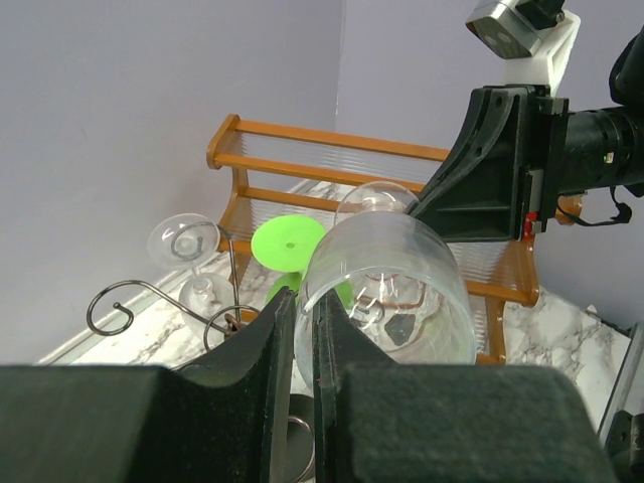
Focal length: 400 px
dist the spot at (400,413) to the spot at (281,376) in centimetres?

6.2

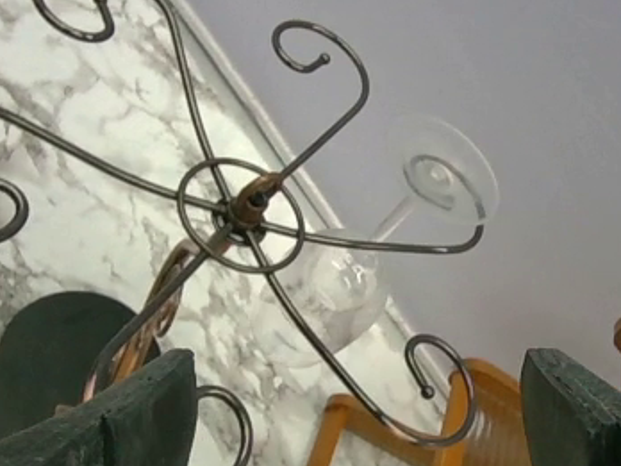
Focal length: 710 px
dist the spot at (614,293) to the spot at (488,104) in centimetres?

20.1

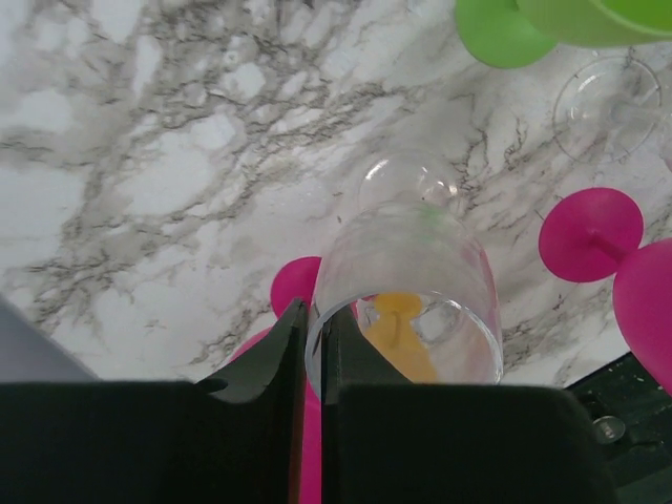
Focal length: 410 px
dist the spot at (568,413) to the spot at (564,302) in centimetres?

33.7

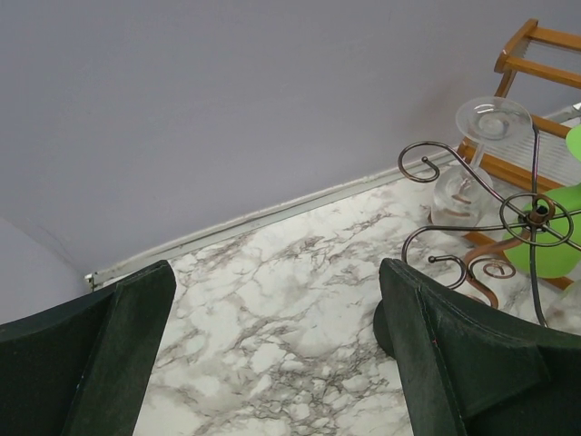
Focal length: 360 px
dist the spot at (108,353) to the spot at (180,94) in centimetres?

47.7

